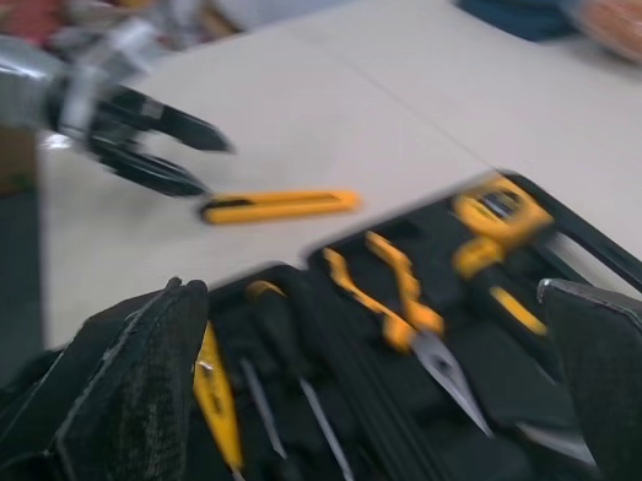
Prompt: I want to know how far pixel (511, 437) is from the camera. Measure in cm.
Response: 23.0

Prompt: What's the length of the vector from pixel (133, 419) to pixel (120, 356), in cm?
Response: 0.9

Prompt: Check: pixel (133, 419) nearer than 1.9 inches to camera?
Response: no

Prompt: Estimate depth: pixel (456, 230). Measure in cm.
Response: 34.0

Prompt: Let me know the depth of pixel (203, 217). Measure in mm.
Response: 425

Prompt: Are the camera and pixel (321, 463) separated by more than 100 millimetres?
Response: yes

